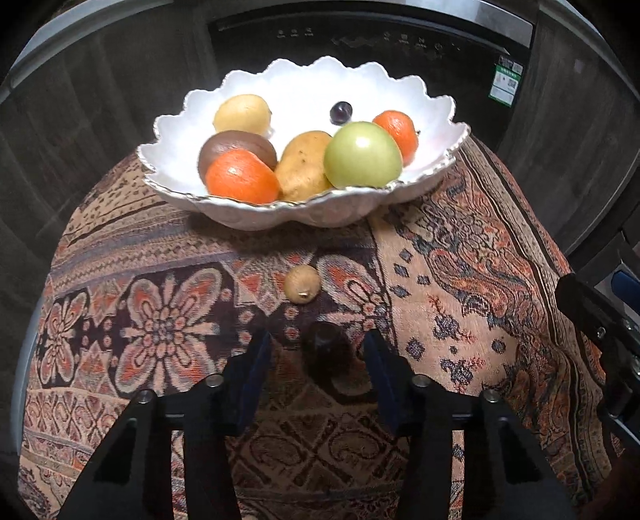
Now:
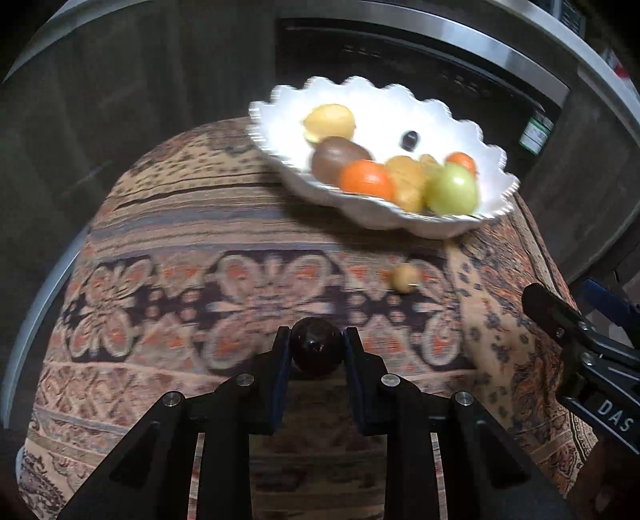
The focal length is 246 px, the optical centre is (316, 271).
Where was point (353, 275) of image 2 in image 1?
[246, 287]
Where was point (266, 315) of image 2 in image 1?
[160, 339]
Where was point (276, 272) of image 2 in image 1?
[172, 293]
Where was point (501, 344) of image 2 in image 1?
[459, 359]
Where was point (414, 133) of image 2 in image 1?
[344, 103]
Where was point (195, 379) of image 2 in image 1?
[111, 401]
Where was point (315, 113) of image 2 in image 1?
[220, 110]
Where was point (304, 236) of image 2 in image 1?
[202, 249]
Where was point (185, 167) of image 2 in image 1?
[120, 194]
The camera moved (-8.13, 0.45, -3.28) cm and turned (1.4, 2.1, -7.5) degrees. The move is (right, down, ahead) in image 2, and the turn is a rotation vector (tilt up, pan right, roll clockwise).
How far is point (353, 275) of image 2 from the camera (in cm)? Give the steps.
Same point in image 1: (246, 287)
Lens distortion: small
With the camera's turn undone = (246, 287) rotated by (-1.4, -2.1, 7.5) degrees = (234, 283)
Disparity in x = 234 − 353 = -119 px
Pixels from centre = 234 − 316 = -82 px
Depth = (focal length × move right − pixels from centre × move ahead) ÷ disparity = (246 × (-8.13) − (-82) × (-3.28)) ÷ (-119) = (-1999.98 − 268.96) ÷ (-119) = -2268.94 ÷ (-119) = 19.1 cm
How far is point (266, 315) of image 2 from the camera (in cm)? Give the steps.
Same point in image 1: (160, 339)
Lens distortion: too large to triangulate
Depth by eye ≈ 16.6 cm
